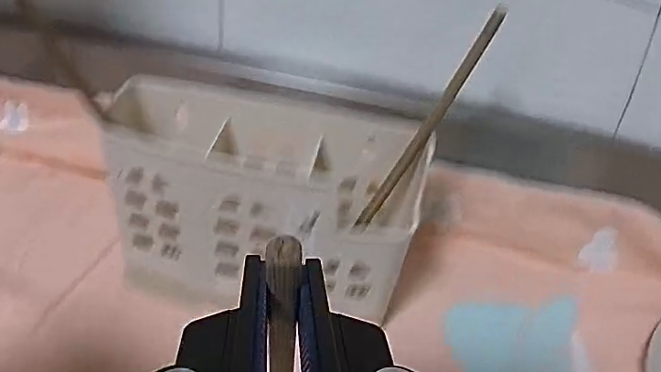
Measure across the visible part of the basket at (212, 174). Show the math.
Physical size ≈ 18.8 cm
Edge pixels: (109, 177), (416, 225)
Apparent size = √((416 − 109)² + (225 − 177)²) = 311 px
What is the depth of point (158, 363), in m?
0.34
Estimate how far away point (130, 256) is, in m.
0.38
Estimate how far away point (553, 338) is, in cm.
36.9
